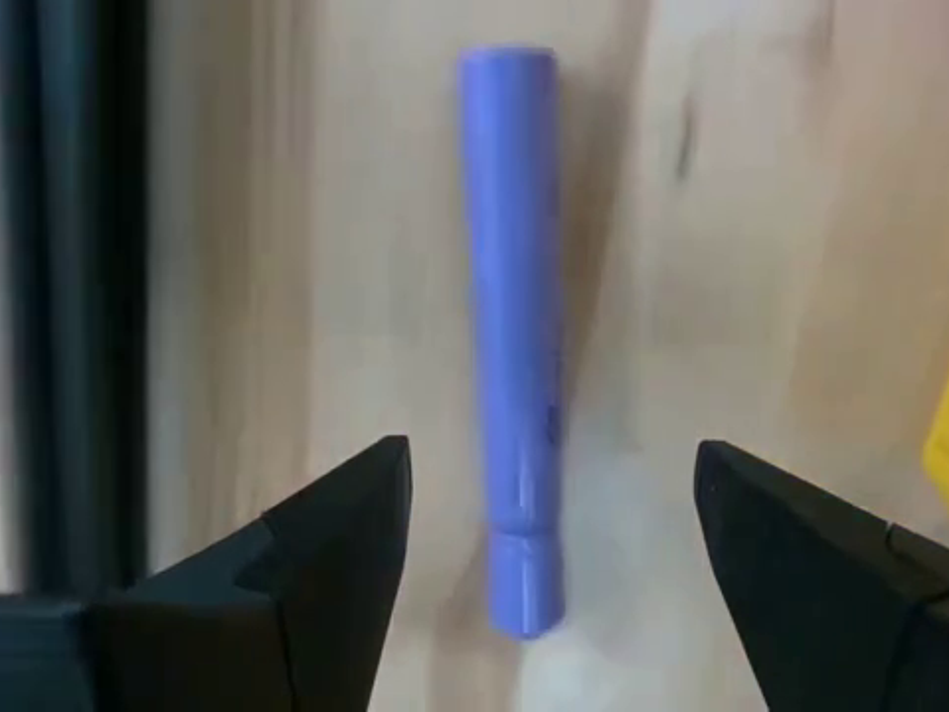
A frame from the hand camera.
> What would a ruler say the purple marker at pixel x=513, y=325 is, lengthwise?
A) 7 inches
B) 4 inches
B)
